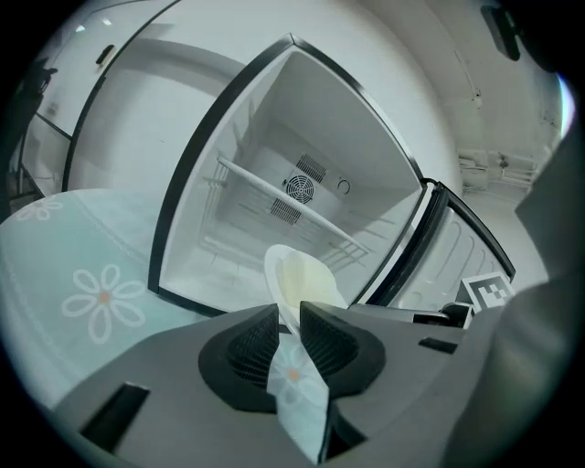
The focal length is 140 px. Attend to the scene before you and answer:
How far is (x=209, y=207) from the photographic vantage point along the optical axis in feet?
0.84

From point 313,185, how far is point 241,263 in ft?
0.98

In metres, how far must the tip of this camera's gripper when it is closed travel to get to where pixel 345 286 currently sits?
0.25

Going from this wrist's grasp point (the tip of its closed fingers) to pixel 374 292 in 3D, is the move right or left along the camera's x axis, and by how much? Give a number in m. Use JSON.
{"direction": "right", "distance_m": 0.167}

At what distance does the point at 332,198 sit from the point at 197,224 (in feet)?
1.20

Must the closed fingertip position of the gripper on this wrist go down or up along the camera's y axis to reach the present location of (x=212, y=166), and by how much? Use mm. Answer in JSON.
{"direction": "up", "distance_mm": 146}

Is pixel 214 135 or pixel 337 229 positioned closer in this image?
pixel 214 135

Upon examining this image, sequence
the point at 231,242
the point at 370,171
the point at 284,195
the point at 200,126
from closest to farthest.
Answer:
the point at 200,126 → the point at 284,195 → the point at 370,171 → the point at 231,242

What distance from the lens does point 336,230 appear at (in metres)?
0.25

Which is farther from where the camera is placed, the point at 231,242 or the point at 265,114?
the point at 231,242

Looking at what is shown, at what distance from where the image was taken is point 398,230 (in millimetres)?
260

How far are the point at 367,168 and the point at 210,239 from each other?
17.81 inches

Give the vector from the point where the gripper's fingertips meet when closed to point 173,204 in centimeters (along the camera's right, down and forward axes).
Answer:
(-15.5, -9.0, 2.6)

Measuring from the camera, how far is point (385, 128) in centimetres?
17.3

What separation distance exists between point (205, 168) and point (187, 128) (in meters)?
0.49

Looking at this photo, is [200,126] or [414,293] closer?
[200,126]

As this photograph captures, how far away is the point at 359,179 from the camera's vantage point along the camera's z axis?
1.227 ft

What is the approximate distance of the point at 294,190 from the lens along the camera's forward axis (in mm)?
369

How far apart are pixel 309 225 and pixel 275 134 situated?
27.3 centimetres

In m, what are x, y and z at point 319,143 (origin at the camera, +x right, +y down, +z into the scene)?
(0.069, -0.237, 0.320)

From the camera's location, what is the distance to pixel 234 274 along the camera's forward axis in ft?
1.01

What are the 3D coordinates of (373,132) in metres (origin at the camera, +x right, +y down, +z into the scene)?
(0.144, -0.183, 0.195)

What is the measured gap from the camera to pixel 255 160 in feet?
1.04

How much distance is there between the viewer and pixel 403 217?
0.850 feet

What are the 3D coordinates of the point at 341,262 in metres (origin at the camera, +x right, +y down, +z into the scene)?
(0.132, 0.078, 0.362)

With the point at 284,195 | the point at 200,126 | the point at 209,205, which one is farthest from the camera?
the point at 209,205

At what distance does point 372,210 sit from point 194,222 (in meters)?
0.41
